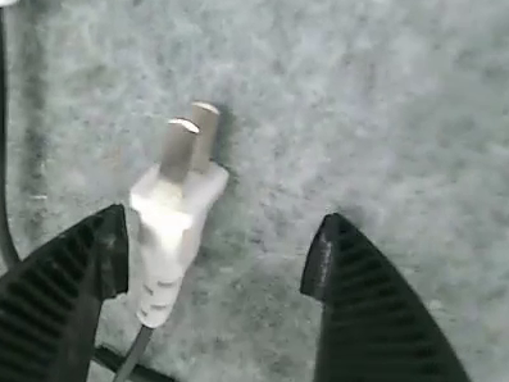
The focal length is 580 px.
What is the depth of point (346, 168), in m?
0.127
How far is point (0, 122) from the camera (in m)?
0.124
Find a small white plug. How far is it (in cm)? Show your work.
Pixel: (175, 196)
Opposite edges: (130, 194), (203, 226)
Size in pixels = √((203 - 130)² + (226 - 194)²) = 80 px
Physical size ≈ 1.8 cm
Distance from the camera = focal length · physical size / size in pixels = 580 · 1.8 / 80 = 13.1 cm
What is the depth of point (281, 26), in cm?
11.5
